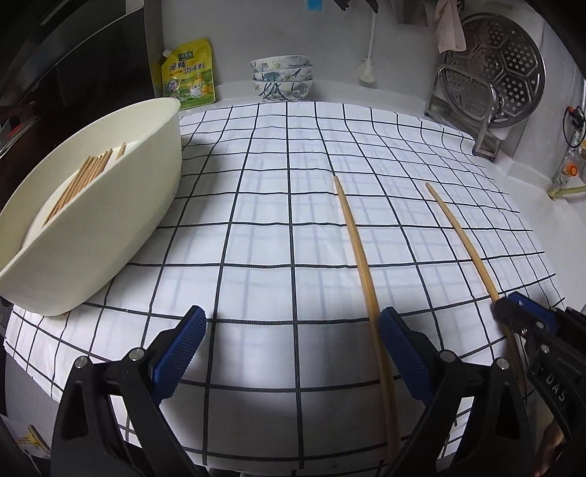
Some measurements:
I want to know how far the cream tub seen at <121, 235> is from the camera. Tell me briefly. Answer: 11.6 cm from the camera.
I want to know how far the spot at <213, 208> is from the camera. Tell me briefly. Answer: 18.2 cm from the camera.
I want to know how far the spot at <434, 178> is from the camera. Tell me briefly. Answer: 23.4 cm from the camera.
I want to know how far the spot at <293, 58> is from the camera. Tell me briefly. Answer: 28.1 cm from the camera.
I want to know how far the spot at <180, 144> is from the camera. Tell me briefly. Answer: 17.8 cm from the camera.
